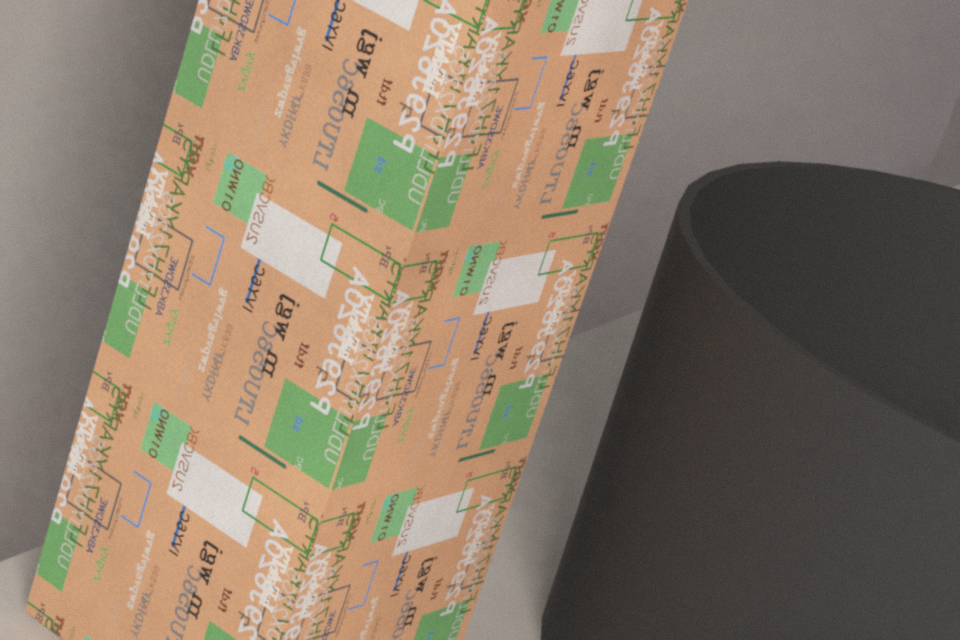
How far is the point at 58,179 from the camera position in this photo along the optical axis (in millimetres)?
747

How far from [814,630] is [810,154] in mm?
689

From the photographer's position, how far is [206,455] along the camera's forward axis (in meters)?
0.591

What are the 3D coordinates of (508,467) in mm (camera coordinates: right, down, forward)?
(6, 33, 628)

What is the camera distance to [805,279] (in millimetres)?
749

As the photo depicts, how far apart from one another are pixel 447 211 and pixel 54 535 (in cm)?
12.9

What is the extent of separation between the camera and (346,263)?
0.562m

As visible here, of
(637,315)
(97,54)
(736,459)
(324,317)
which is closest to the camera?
(324,317)

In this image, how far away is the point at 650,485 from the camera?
639mm

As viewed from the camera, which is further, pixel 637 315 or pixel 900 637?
pixel 637 315

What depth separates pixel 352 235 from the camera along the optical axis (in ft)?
1.838

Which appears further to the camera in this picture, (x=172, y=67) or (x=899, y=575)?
(x=172, y=67)

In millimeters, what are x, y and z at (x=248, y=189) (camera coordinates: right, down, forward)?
(-48, -27, 575)

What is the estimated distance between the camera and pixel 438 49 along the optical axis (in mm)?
542

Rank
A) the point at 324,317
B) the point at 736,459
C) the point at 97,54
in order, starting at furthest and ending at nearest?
the point at 97,54, the point at 736,459, the point at 324,317

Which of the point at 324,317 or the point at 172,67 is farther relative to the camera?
the point at 172,67

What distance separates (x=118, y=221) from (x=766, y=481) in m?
0.248

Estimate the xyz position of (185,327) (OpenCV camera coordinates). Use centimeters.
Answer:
(-6.2, 0.2, 59.0)

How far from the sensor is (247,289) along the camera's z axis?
1.898 ft

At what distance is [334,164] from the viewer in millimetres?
561

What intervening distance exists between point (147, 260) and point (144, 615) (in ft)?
0.256

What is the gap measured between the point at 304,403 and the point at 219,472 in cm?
2.9

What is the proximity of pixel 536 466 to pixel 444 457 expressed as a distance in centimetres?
19.1
